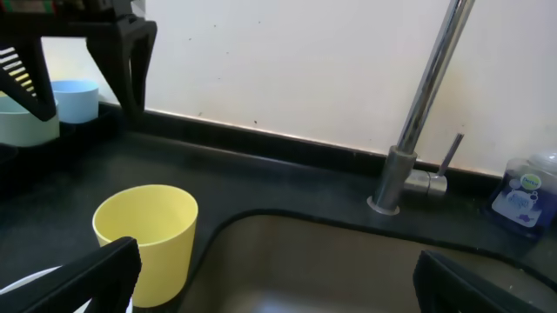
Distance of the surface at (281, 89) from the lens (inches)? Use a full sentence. From the lens, the surface at (281, 89) is about 18.6 inches away.
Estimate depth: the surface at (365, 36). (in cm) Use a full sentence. The camera sees the surface at (365, 36) at a depth of 42.7 centimetres.
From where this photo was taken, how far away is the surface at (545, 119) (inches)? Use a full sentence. The surface at (545, 119) appears at a camera distance of 17.8 inches.
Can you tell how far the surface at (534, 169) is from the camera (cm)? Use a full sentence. The estimated depth of the surface at (534, 169) from the camera is 40.3 centimetres.
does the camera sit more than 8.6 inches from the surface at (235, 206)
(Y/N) Y.
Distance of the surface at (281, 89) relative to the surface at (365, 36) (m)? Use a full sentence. Going straight from the surface at (365, 36) to the surface at (281, 89) covers 0.152 metres.
